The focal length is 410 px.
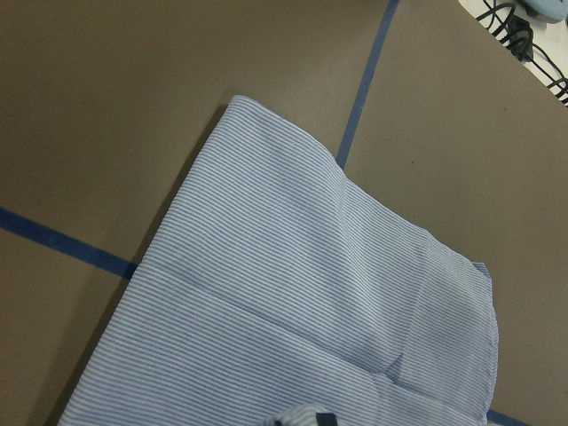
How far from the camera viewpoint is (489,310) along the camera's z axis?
0.402 m

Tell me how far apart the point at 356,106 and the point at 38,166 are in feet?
0.814

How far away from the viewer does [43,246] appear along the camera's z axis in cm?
23.6

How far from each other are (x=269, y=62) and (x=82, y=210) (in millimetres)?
179

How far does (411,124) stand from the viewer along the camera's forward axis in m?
0.394

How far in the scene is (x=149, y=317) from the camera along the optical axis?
0.252 m

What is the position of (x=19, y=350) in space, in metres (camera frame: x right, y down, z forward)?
(-0.144, 0.073, 0.222)

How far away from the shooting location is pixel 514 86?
0.490m

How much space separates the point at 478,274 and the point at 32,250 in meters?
0.375

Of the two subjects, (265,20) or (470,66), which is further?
(470,66)

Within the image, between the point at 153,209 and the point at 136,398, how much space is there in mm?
114

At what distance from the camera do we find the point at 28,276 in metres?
0.230

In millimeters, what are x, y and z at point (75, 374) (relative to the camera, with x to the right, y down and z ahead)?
(-118, 91, 233)

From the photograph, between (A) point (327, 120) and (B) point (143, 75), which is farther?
(A) point (327, 120)

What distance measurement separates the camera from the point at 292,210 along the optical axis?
0.303 meters

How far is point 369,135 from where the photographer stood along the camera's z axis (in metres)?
0.363

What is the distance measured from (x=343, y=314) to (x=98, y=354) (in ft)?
0.561

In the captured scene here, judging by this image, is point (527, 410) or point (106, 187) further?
point (527, 410)

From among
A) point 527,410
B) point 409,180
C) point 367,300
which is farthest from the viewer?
point 527,410

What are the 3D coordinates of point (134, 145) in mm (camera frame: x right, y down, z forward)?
(-98, -46, 269)

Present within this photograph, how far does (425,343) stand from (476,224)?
143 millimetres

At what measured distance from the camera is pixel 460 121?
431 millimetres

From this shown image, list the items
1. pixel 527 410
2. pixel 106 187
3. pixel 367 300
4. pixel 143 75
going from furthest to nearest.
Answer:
pixel 527 410 > pixel 367 300 > pixel 143 75 > pixel 106 187
